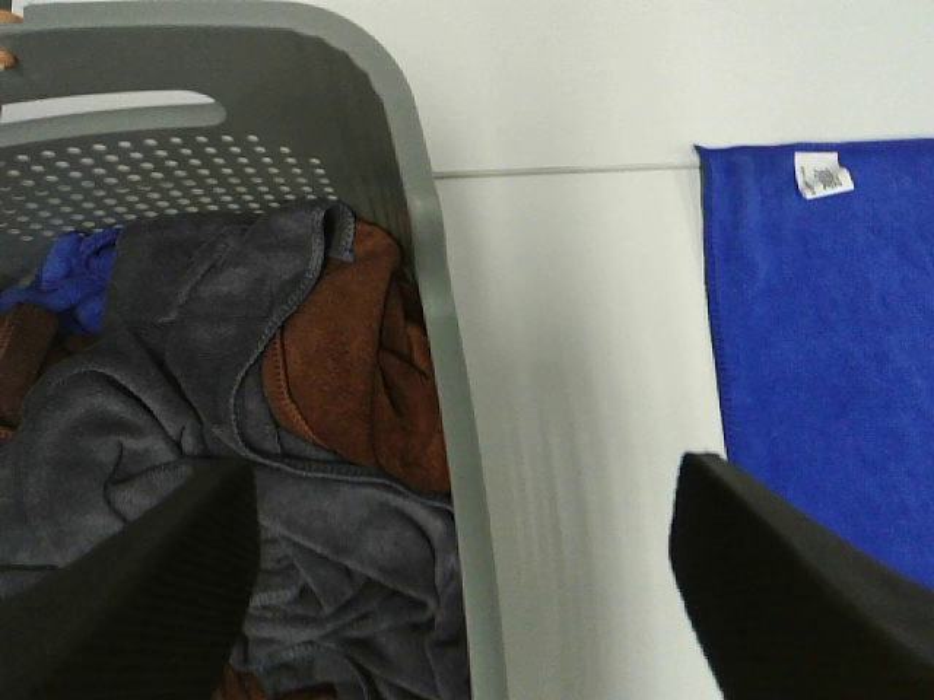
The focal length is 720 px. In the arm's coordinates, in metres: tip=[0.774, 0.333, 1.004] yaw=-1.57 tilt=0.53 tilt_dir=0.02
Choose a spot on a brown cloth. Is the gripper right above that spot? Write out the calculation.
Brown cloth: pixel (348, 372)
Where the gripper would land: (459, 475)
Error right in the image ≈ -0.053 m
Error up in the image ≈ 0.043 m
Image right, in the arm's axes = (cos(yaw), sin(yaw)) = (cos(-1.57), sin(-1.57)) = (0.001, -1.000)
Image up, in the arm's axes = (-sin(yaw), cos(yaw)) = (1.000, 0.001)
Move = error right · image right + error up · image up = -0.053 · (0.001, -1.000) + 0.043 · (1.000, 0.001) = (0.043, 0.053) m
Target = tip + move = (0.774, 0.333) + (0.043, 0.053) = (0.817, 0.386) m
Length of the move = √(0.043² + 0.053²) = 0.068 m
Lined up (within 0.02 m)? 0.068 ≥ 0.02, so no
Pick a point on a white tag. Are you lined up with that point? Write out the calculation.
White tag: pixel (822, 175)
Where the gripper would land: (459, 475)
Error right in the image ≈ 0.212 m
Error up in the image ≈ 0.167 m
Image right, in the arm's axes = (cos(yaw), sin(yaw)) = (cos(-1.57), sin(-1.57)) = (0.001, -1.000)
Image up, in the arm's axes = (-sin(yaw), cos(yaw)) = (1.000, 0.001)
Move = error right · image right + error up · image up = 0.212 · (0.001, -1.000) + 0.167 · (1.000, 0.001) = (0.167, -0.212) m
Target = tip + move = (0.774, 0.333) + (0.167, -0.212) = (0.941, 0.121) m
Length of the move = √(0.167² + (-0.212)²) = 0.270 m
Lined up (within 0.02 m)? 0.270 ≥ 0.02, so no
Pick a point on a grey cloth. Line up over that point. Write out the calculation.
Grey cloth: pixel (358, 605)
Where the gripper would land: (459, 475)
Error right in the image ≈ -0.046 m
Error up in the image ≈ -0.066 m
Image right, in the arm's axes = (cos(yaw), sin(yaw)) = (cos(-1.57), sin(-1.57)) = (0.001, -1.000)
Image up, in the arm's axes = (-sin(yaw), cos(yaw)) = (1.000, 0.001)
Move = error right · image right + error up · image up = -0.046 · (0.001, -1.000) + (-0.066) · (1.000, 0.001) = (-0.066, 0.046) m
Target = tip + move = (0.774, 0.333) + (-0.066, 0.046) = (0.708, 0.379) m
Length of the move = √((-0.066)² + 0.046²) = 0.080 m
Lined up before the move (within 0.02 m)? 0.080 ≥ 0.02, so no
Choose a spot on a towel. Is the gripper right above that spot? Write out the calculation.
Towel: pixel (822, 283)
Where the gripper would land: (459, 475)
Error right in the image ≈ 0.207 m
Error up in the image ≈ 0.102 m
Image right, in the arm's axes = (cos(yaw), sin(yaw)) = (cos(-1.57), sin(-1.57)) = (0.001, -1.000)
Image up, in the arm's axes = (-sin(yaw), cos(yaw)) = (1.000, 0.001)
Move = error right · image right + error up · image up = 0.207 · (0.001, -1.000) + 0.102 · (1.000, 0.001) = (0.102, -0.207) m
Target = tip + move = (0.774, 0.333) + (0.102, -0.207) = (0.876, 0.126) m
Length of the move = √(0.102² + (-0.207)²) = 0.231 m
Lined up (within 0.02 m)? 0.231 ≥ 0.02, so no
